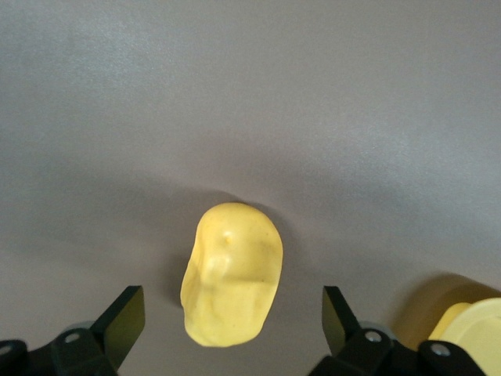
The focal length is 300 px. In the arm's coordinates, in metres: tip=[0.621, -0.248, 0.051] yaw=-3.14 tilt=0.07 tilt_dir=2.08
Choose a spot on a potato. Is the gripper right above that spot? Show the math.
Potato: at (233, 283)
Where the gripper would land: (234, 291)
Gap right in the picture ≈ 0.000 m
Gap up in the picture ≈ 0.005 m
Picture right, in the arm's axes = (cos(yaw), sin(yaw)) = (cos(-3.14), sin(-3.14)) = (-1.000, -0.002)
Picture up, in the arm's axes = (-sin(yaw), cos(yaw)) = (0.002, -1.000)
Move = gap right × picture right + gap up × picture up = 0.000 × (-1.000, -0.002) + 0.005 × (0.002, -1.000) = (0.000, -0.005) m
New position = tip + move = (0.621, -0.248) + (0.000, -0.005) = (0.621, -0.253) m
Distance to move = √(0.000² + (-0.005)²) = 0.005 m
Lined up (within 0.02 m)? 0.005 < 0.02, so yes
